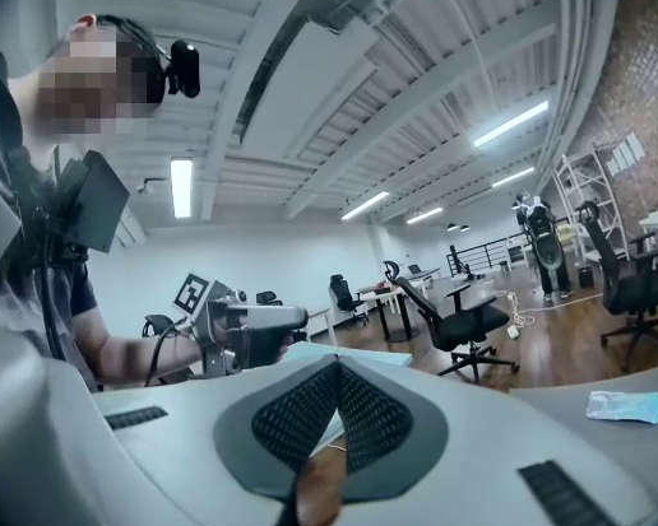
farther target (the surface at <285, 204>, the surface at <270, 98>):
surface at <285, 204>
farther target (the surface at <242, 121>, the surface at <332, 136>):
surface at <332, 136>
farther target (the surface at <188, 145>, the surface at <287, 299>):
surface at <287, 299>
the surface at <319, 185> camera distance (feet):
10.0
